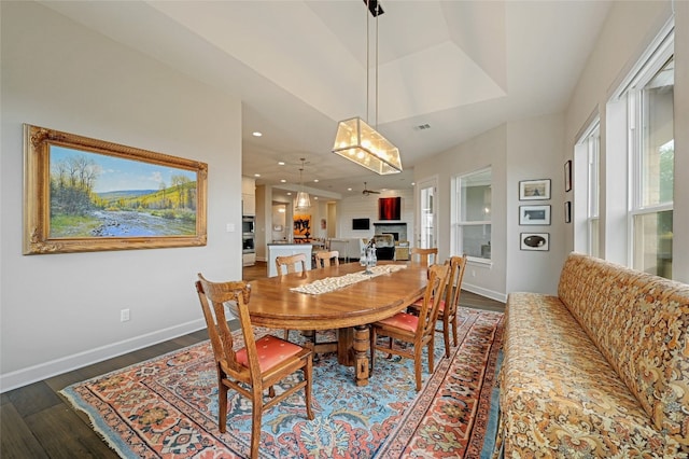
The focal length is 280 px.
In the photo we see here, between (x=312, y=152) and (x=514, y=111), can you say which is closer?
(x=514, y=111)

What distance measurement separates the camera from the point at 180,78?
2914mm

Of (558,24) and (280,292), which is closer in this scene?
(280,292)

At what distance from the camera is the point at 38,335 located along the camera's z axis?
2109 mm

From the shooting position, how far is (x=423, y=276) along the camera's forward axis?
2711mm

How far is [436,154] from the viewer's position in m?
6.05

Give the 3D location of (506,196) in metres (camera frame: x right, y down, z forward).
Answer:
(2.43, -0.49, 4.24)

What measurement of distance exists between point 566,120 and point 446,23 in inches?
82.5

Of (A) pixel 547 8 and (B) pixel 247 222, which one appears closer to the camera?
(A) pixel 547 8

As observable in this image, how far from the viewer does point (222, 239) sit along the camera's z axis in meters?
3.40

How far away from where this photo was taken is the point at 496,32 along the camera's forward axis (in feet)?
8.71

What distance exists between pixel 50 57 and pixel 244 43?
1463mm

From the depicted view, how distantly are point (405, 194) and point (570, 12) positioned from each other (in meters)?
10.2

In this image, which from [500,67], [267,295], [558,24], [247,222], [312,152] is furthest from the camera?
[247,222]

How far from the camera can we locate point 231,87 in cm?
318

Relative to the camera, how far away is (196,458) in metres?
1.39

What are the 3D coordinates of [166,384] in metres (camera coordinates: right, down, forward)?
(-1.29, 1.12, 2.05)

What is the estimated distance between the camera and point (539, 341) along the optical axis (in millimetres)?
1739

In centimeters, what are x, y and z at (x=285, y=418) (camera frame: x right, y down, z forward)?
(-35, 112, 167)

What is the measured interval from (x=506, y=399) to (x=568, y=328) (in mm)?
1136

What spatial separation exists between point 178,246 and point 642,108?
4.12 metres

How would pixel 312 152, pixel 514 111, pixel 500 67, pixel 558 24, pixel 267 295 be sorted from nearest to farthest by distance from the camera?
pixel 267 295
pixel 558 24
pixel 500 67
pixel 514 111
pixel 312 152

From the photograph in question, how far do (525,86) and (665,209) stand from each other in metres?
2.12
